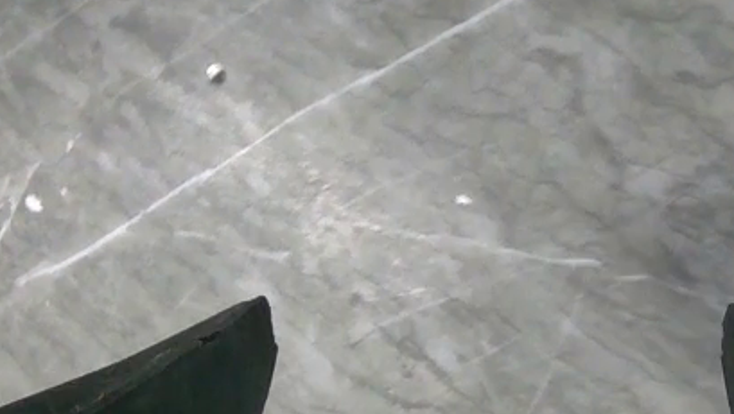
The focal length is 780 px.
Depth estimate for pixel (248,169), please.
0.281 meters
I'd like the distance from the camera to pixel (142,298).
0.306 meters
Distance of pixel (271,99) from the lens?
0.275 meters
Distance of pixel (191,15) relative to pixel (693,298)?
0.193 meters
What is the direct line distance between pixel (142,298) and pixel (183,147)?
0.059 meters
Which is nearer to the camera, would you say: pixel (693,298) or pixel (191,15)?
pixel (693,298)
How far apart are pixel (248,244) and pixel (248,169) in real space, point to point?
0.026 meters
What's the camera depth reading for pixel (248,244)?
0.284 meters
